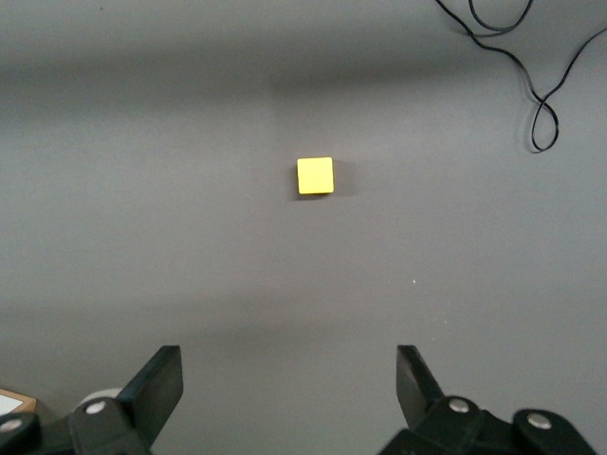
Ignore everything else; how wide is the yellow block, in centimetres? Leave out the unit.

5.3

